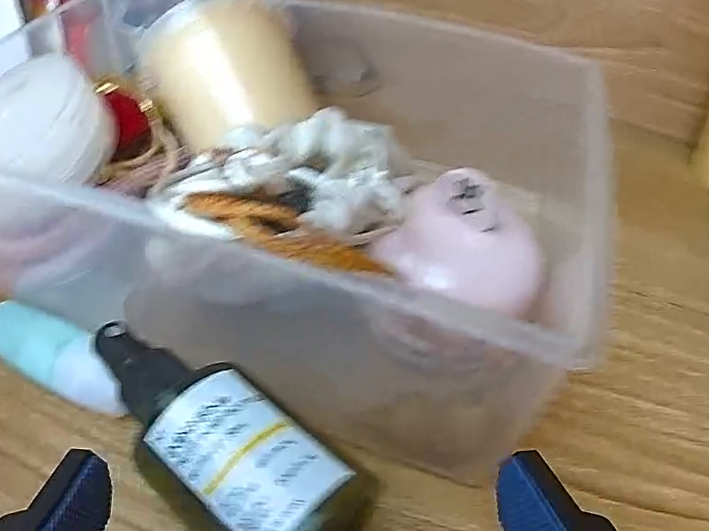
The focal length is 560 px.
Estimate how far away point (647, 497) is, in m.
0.14
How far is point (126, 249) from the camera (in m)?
0.13
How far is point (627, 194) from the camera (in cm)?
24.7
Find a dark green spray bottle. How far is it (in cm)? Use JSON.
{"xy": [276, 501], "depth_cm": 11.2}
